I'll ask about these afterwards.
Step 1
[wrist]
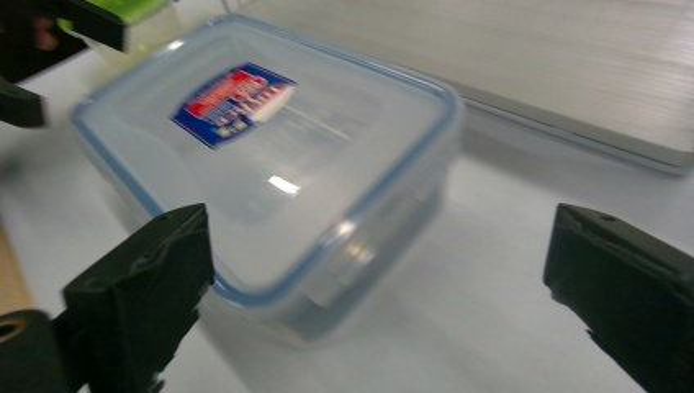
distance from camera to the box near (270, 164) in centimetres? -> 14.8 centimeters
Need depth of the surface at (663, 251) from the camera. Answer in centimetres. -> 6.7 centimeters
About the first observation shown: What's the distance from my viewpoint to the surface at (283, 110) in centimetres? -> 16.6 centimeters
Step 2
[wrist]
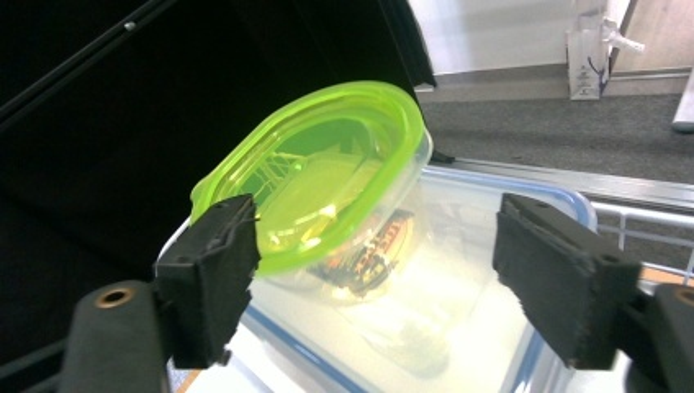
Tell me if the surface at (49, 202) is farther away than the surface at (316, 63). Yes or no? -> no
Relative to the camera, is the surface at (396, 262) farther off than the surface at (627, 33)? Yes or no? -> no
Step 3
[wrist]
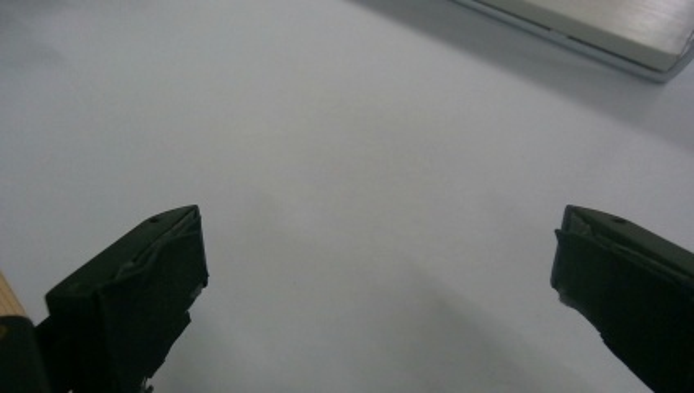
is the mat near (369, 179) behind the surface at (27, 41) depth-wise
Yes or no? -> no
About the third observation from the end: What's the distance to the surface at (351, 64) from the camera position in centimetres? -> 17.7 centimeters
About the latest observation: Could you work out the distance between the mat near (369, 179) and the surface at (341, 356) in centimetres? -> 7.5 centimeters
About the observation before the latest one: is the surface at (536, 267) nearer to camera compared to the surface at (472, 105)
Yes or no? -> yes
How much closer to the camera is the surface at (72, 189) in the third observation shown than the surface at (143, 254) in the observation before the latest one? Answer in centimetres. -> 98.7 centimeters
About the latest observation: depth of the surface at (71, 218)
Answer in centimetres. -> 15.5 centimeters
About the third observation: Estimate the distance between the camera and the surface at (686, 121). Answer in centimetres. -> 17.3 centimeters
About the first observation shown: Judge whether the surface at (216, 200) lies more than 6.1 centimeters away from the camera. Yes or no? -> yes
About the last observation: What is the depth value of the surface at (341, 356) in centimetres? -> 12.4 centimeters
